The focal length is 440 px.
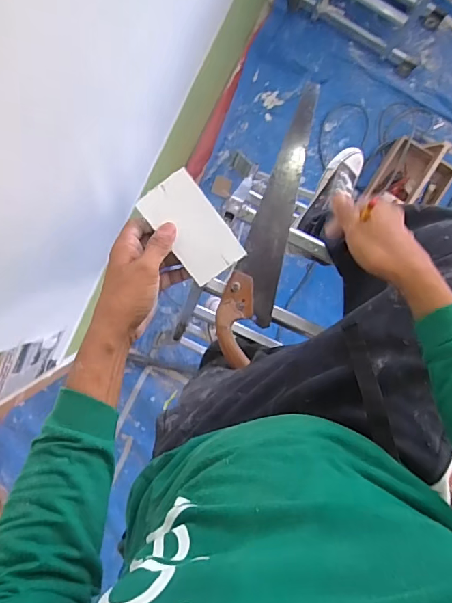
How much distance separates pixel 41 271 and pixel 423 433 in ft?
2.553

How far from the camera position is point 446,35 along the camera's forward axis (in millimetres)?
1718

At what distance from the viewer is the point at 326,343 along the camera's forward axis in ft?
2.008

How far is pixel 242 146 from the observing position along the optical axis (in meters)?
1.769

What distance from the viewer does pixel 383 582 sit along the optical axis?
0.227 metres

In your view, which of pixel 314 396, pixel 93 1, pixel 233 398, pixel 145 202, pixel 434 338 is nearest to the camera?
pixel 434 338

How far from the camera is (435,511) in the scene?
0.370 m

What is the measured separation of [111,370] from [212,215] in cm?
21.0

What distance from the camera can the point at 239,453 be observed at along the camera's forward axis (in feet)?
1.297

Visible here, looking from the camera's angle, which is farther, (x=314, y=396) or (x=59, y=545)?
(x=314, y=396)

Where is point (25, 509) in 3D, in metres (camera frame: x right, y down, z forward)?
(-0.174, 0.181, 0.381)

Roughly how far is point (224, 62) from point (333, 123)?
49.2 centimetres

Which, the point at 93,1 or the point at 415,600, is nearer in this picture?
the point at 415,600

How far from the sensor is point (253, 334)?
1.100 metres

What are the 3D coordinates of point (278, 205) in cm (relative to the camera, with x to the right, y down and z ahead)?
(9.9, -18.0, 82.2)

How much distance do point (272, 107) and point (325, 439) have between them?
1.621 metres

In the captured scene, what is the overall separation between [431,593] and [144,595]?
0.502ft

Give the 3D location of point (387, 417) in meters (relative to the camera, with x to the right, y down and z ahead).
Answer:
(0.189, 0.136, 0.513)

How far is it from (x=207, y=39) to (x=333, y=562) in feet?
4.239

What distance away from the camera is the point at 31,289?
0.920 meters

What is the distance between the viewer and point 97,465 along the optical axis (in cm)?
42.6

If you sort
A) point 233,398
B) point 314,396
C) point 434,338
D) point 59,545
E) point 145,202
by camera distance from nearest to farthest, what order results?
point 59,545 → point 434,338 → point 145,202 → point 314,396 → point 233,398

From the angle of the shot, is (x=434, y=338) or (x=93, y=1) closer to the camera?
(x=434, y=338)
